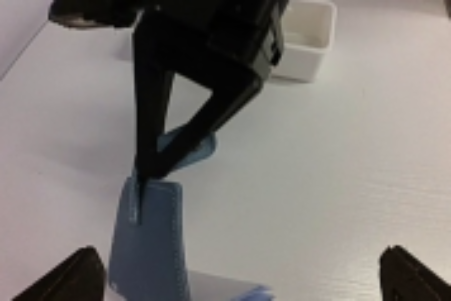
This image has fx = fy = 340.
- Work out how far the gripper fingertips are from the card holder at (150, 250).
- 9.3 cm.
